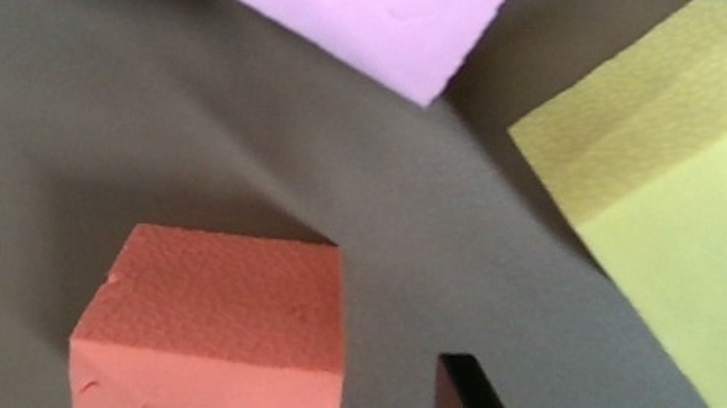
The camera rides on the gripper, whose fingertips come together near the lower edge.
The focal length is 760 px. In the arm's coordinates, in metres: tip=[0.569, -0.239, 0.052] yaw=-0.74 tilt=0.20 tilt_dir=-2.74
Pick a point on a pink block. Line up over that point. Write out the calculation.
Pink block: at (207, 346)
Going straight down, the gripper lands at: (215, 392)
Offset right in the image ≈ -0.002 m
Offset up in the image ≈ 0.009 m
Image right, in the arm's axes = (cos(yaw), sin(yaw)) = (cos(-0.74), sin(-0.74)) = (0.738, -0.674)
Image up, in the arm's axes = (-sin(yaw), cos(yaw)) = (0.674, 0.738)
Move = offset right × image right + offset up × image up = -0.002 × (0.738, -0.674) + 0.009 × (0.674, 0.738) = (0.005, 0.008) m
New position = tip + move = (0.569, -0.239) + (0.005, 0.008) = (0.574, -0.231) m
Length of the move = √(0.005² + 0.008²) = 0.009 m
Lined up already (within 0.02 m)? 0.009 < 0.02, so yes
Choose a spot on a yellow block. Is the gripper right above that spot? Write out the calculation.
Yellow block: at (708, 162)
Going straight down, the gripper lands at: (215, 392)
Offset right in the image ≈ 0.095 m
Offset up in the image ≈ 0.054 m
Image right, in the arm's axes = (cos(yaw), sin(yaw)) = (cos(-0.74), sin(-0.74)) = (0.738, -0.674)
Image up, in the arm's axes = (-sin(yaw), cos(yaw)) = (0.674, 0.738)
Move = offset right × image right + offset up × image up = 0.095 × (0.738, -0.674) + 0.054 × (0.674, 0.738) = (0.107, -0.024) m
New position = tip + move = (0.569, -0.239) + (0.107, -0.024) = (0.676, -0.263) m
Length of the move = √(0.107² + (-0.024)²) = 0.110 m
Lined up (within 0.02 m)? 0.110 ≥ 0.02, so no
